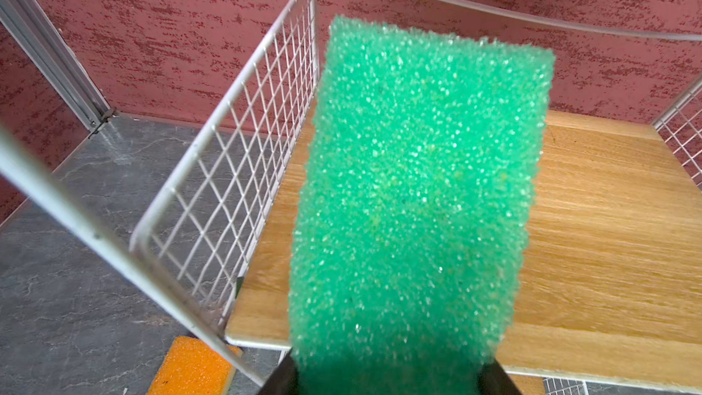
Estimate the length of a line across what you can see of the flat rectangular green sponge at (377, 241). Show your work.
Real size ~ 6.6 cm
Opposite edges: (294, 229), (522, 264)
Apparent size = sqrt((522 - 294)**2 + (264 - 229)**2) = 231 px
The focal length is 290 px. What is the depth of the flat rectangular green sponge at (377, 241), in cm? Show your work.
Depth = focal length * real size / apparent size = 290 * 6.6 / 231 = 8.3 cm
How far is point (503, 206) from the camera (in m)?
0.083
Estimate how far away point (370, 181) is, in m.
0.083
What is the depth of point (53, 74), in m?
0.458
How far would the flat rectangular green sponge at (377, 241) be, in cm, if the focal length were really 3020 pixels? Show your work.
Depth = focal length * real size / apparent size = 3020 * 6.6 / 231 = 86.3 cm
